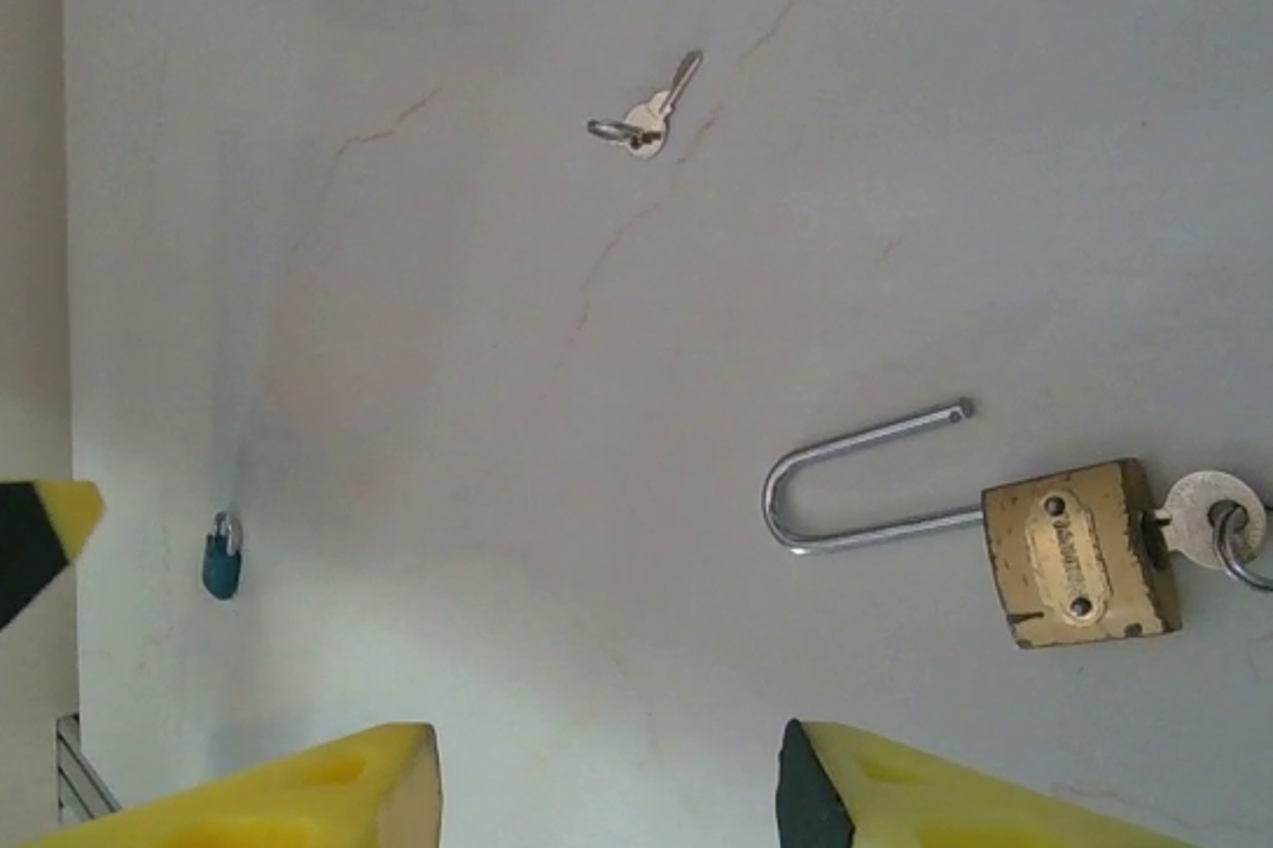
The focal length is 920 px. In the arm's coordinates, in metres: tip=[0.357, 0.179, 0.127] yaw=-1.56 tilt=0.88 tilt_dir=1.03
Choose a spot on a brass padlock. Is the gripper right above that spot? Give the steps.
Brass padlock: at (1080, 540)
Spot straight below the gripper: (1017, 611)
Error right in the image ≈ 0.010 m
Error up in the image ≈ 0.014 m
Image right, in the arm's axes = (cos(yaw), sin(yaw)) = (cos(-1.56), sin(-1.56)) = (0.011, -1.000)
Image up, in the arm's axes = (-sin(yaw), cos(yaw)) = (1.000, 0.011)
Move = error right × image right + error up × image up = 0.010 × (0.011, -1.000) + 0.014 × (1.000, 0.011) = (0.014, -0.010) m
New position = tip + move = (0.357, 0.179) + (0.014, -0.010) = (0.371, 0.169) m
Distance to move = √(0.014² + (-0.010)²) = 0.017 m
Lined up (within 0.02 m)? 0.017 < 0.02, so yes
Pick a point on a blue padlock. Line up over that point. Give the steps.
Blue padlock: at (223, 545)
Spot straight below the gripper: (1017, 611)
Error right in the image ≈ -0.383 m
Error up in the image ≈ -0.035 m (as if seen from straight overhead; perspective puts the point's pixel above the landing spot)
Image right, in the arm's axes = (cos(yaw), sin(yaw)) = (cos(-1.56), sin(-1.56)) = (0.011, -1.000)
Image up, in the arm's axes = (-sin(yaw), cos(yaw)) = (1.000, 0.011)
Move = error right × image right + error up × image up = -0.383 × (0.011, -1.000) + (-0.035) × (1.000, 0.011) = (-0.039, 0.383) m
New position = tip + move = (0.357, 0.179) + (-0.039, 0.383) = (0.318, 0.562) m
Distance to move = √((-0.039)² + 0.383²) = 0.385 m
Already lined up (within 0.02 m)? 0.385 ≥ 0.02, so no
